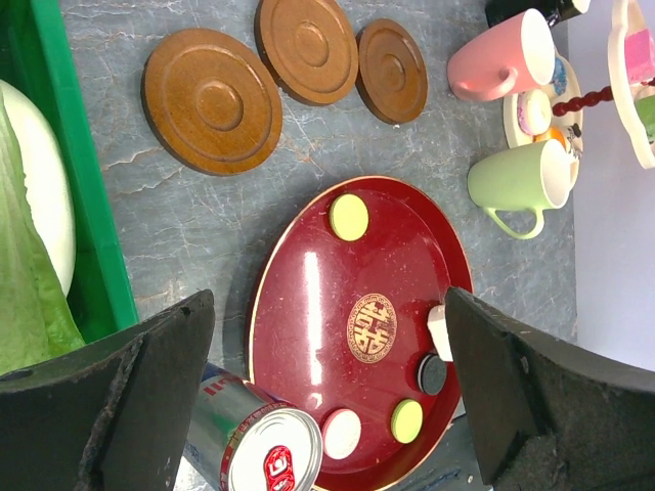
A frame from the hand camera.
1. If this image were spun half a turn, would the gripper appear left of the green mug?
No
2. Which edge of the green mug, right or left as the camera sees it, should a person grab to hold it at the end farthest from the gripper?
Right
